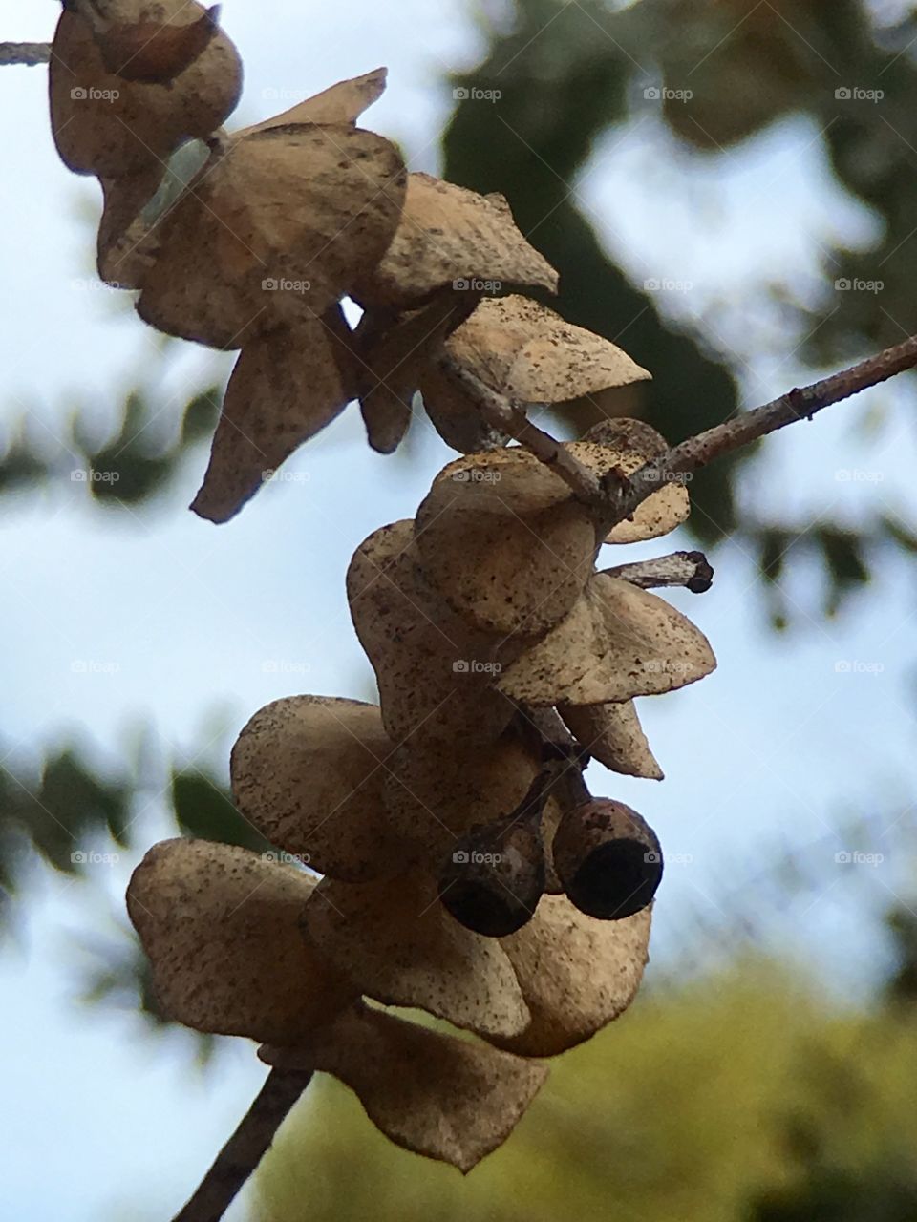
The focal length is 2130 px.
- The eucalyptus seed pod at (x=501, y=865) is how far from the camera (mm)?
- 156 millimetres
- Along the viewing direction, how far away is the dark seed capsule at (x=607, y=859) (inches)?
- 6.2 inches
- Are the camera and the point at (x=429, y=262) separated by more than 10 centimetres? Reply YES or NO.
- YES
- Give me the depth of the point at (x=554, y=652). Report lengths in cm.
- 15.5 centimetres
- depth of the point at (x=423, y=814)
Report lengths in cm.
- 16.2 centimetres
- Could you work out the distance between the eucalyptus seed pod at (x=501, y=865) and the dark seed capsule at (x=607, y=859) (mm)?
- 8 millimetres
